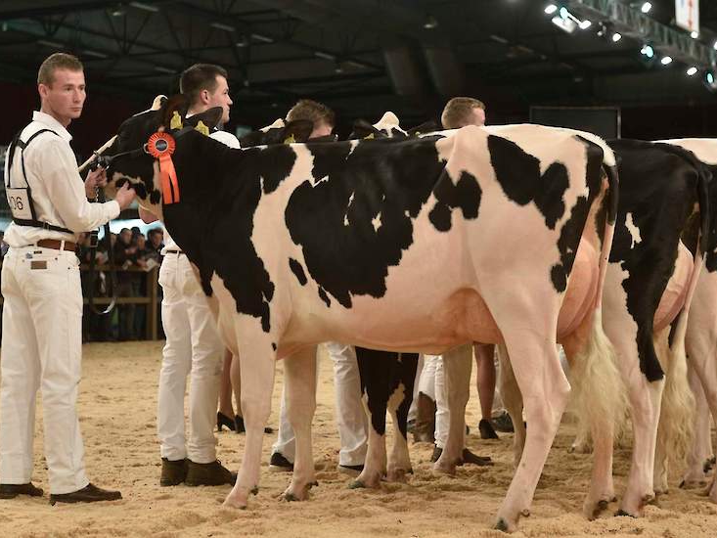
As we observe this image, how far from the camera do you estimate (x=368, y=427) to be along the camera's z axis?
19.0 feet

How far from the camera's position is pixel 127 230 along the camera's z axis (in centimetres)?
1895

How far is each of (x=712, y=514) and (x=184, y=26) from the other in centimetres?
2162

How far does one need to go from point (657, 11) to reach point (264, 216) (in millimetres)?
19766

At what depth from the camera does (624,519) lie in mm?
4667

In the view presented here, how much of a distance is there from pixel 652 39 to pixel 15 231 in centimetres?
1666

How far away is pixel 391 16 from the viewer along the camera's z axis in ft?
67.0

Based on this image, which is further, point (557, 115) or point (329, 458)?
point (557, 115)

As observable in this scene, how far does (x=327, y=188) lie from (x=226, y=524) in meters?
1.58

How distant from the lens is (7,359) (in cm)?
529

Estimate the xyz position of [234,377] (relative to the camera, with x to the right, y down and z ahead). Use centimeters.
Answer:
(-98, 85, 844)

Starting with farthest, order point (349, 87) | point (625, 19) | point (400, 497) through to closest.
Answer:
point (349, 87) > point (625, 19) > point (400, 497)

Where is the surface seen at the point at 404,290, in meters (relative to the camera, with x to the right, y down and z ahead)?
(0.20, 0.09, 4.73)

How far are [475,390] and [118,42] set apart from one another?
16.7 meters

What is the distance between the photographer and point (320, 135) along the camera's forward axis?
6.93m

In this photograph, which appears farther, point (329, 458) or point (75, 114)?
point (329, 458)

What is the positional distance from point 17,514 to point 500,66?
24.1 m

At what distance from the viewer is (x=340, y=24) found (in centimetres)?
2050

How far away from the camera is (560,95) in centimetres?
2915

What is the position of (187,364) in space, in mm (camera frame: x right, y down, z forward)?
(-936, 521, 5867)

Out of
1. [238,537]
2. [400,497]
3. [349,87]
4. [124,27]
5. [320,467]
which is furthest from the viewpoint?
[349,87]

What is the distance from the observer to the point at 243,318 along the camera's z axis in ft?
16.5
